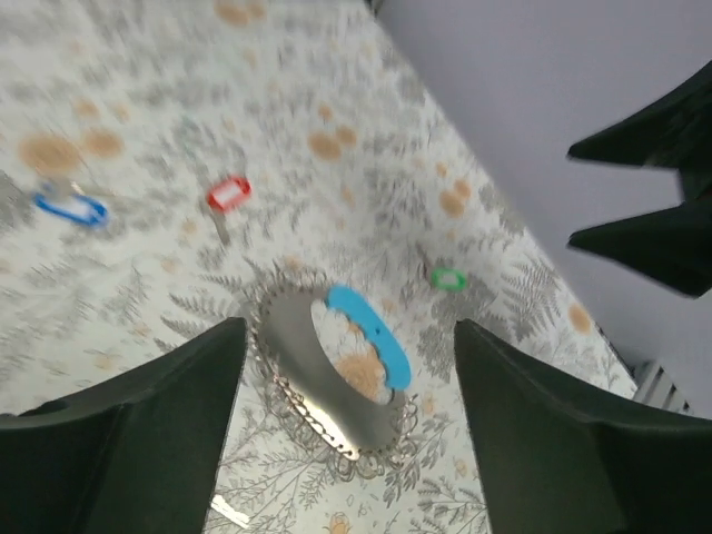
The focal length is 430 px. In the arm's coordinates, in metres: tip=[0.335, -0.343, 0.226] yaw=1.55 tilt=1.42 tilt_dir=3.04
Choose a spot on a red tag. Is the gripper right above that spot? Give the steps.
Red tag: at (230, 191)
Where the gripper would land: (205, 427)
Gap right in the picture ≈ -0.014 m, after correcting for the viewing angle (in raw pixels, the point is right of the landing spot)
Gap up in the picture ≈ 0.211 m
Picture right, in the arm's axes = (cos(yaw), sin(yaw)) = (cos(1.55), sin(1.55)) = (0.021, 1.000)
Picture up, in the arm's axes = (-sin(yaw), cos(yaw)) = (-1.000, 0.021)
Move = gap right × picture right + gap up × picture up = -0.014 × (0.021, 1.000) + 0.211 × (-1.000, 0.021) = (-0.211, -0.010) m
Target = tip + move = (0.335, -0.343) + (-0.211, -0.010) = (0.124, -0.353) m
Length of the move = √((-0.211)² + (-0.010)²) = 0.211 m
Lined up (within 0.02 m)? 0.211 ≥ 0.02, so no
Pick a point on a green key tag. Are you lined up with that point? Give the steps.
Green key tag: at (446, 278)
Where the gripper would land: (205, 427)
Gap right in the picture ≈ 0.238 m
Gap up in the picture ≈ 0.185 m
Picture right, in the arm's axes = (cos(yaw), sin(yaw)) = (cos(1.55), sin(1.55)) = (0.021, 1.000)
Picture up, in the arm's axes = (-sin(yaw), cos(yaw)) = (-1.000, 0.021)
Move = gap right × picture right + gap up × picture up = 0.238 × (0.021, 1.000) + 0.185 × (-1.000, 0.021) = (-0.180, 0.242) m
Target = tip + move = (0.335, -0.343) + (-0.180, 0.242) = (0.155, -0.101) m
Length of the move = √((-0.180)² + 0.242²) = 0.302 m
Lined up (within 0.02 m)? 0.302 ≥ 0.02, so no
